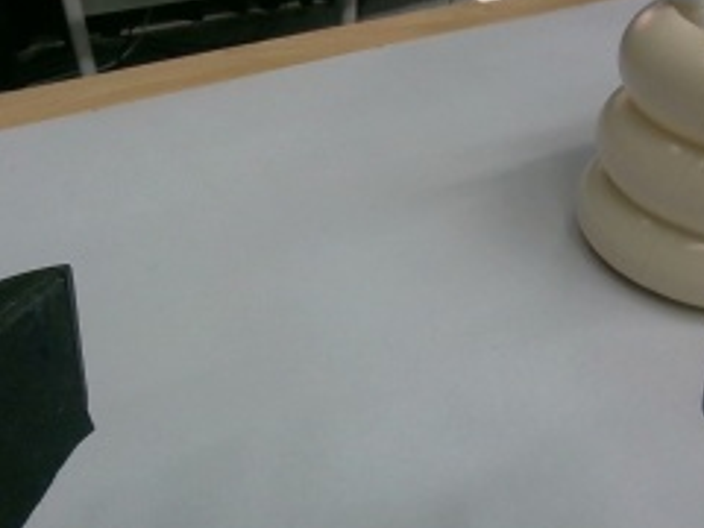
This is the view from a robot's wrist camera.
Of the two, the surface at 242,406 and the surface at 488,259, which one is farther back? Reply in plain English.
The surface at 488,259 is further.

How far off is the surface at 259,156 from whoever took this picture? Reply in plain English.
Looks like 33.5 cm.

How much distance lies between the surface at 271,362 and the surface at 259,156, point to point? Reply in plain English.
14.3 cm

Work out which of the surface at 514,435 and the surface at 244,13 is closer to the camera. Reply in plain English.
I'd say the surface at 514,435.

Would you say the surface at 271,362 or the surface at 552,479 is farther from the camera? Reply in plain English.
It would be the surface at 271,362.

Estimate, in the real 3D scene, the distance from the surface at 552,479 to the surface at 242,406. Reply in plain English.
It's about 10.1 cm.

